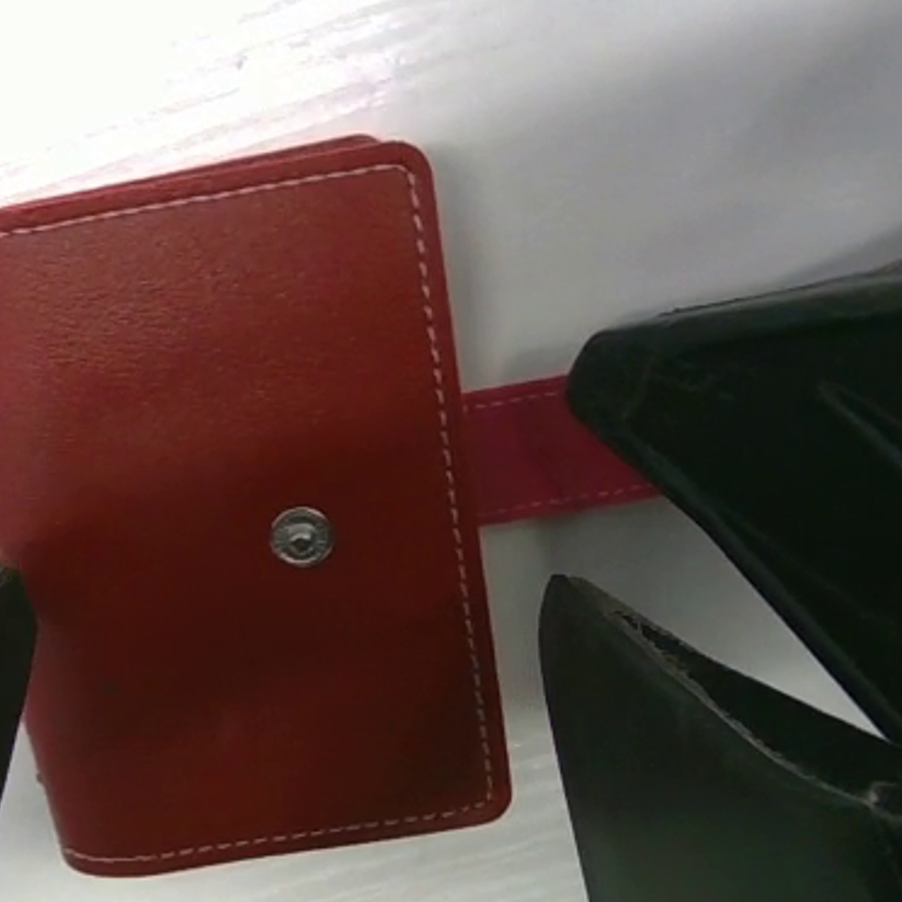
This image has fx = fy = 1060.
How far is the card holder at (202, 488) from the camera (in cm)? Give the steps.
Physical span ≈ 10.4 cm
Edges: (156, 178), (290, 851)
Apparent span = √((290 − 156)² + (851 − 178)²) = 686 px
Depth = focal length × physical span ÷ apparent span = 1060 × 10.4 ÷ 686 = 16.1 cm
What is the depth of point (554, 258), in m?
0.156
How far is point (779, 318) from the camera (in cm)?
11.9
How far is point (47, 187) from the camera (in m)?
0.157
